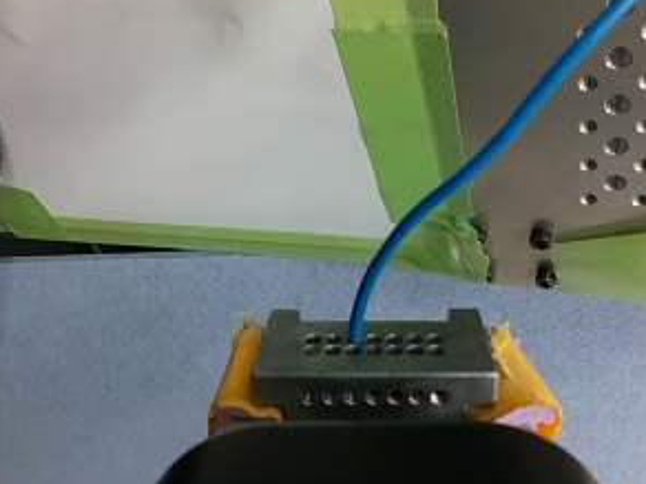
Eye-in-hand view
1. How far is the spot at pixel [490, 180] away from the spot at pixel [408, 38] (cm)? No need to be exact. Format: JSON
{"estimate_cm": 8}
2. Tell me how far into the scene the spot at pixel [237, 288] sits, measured from the camera. Give it in cm. No need to be exact. Format: JSON
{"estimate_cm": 44}
3. please estimate depth for the spot at pixel [408, 38]
Give it in cm. No need to be exact. Format: JSON
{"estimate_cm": 25}
4. Checking: how far is the spot at pixel [326, 16] from my camera right now (cm)? No need to be exact. Format: JSON
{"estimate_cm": 26}
5. Under 100 cm from the camera, the spot at pixel [193, 345]? Format: JSON
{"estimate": true}
6. Which one is more distant from the lens: the spot at pixel [301, 303] or the spot at pixel [12, 5]? Format: JSON
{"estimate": "spot at pixel [301, 303]"}
